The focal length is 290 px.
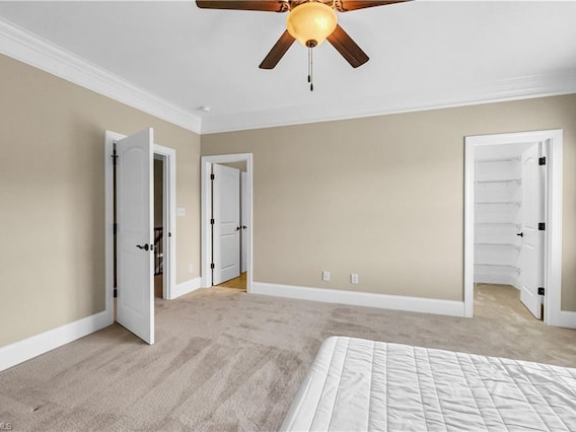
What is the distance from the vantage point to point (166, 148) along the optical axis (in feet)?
13.0

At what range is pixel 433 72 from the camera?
2.99m

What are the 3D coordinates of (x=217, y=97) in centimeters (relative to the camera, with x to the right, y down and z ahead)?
(-90, -152, 372)

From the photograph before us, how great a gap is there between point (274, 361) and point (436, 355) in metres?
1.48

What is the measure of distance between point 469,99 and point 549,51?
2.57 ft

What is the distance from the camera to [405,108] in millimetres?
3544

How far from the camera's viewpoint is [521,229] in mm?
4014

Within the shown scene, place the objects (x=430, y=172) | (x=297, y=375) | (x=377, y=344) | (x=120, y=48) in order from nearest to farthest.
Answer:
(x=377, y=344)
(x=297, y=375)
(x=120, y=48)
(x=430, y=172)

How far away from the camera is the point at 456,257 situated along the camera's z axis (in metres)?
3.38

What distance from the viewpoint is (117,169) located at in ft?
10.5

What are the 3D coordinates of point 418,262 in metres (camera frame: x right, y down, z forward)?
(1.61, 0.57, 3.52)

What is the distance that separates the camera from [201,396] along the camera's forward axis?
1.93m

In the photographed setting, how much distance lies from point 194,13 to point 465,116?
120 inches

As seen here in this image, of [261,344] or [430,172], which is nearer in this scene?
[261,344]

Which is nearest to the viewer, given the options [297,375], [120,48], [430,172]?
[297,375]

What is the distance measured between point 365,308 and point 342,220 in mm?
1167

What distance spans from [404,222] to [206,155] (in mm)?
3126

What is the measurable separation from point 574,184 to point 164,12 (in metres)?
4.19

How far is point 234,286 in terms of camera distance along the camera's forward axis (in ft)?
15.5

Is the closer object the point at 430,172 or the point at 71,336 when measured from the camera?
the point at 71,336

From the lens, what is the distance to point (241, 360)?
2386 millimetres

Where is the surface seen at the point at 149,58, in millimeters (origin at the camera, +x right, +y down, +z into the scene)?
(-1316, -1502, 2763)

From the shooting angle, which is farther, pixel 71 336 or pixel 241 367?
pixel 71 336
